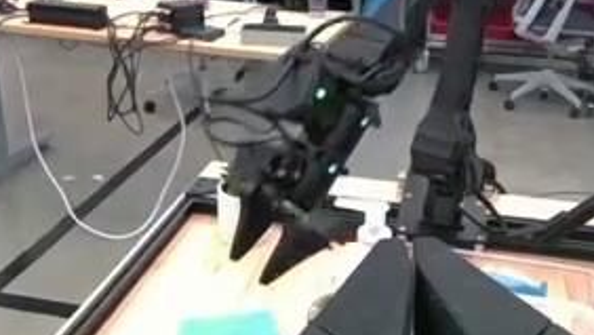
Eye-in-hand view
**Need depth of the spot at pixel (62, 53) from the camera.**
Around 15.4 ft

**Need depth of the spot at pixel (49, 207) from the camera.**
Around 9.1 ft

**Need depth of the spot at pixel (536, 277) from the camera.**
Around 2.9 ft

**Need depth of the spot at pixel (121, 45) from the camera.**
Around 7.3 ft

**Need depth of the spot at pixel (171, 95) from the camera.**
Around 12.4 ft

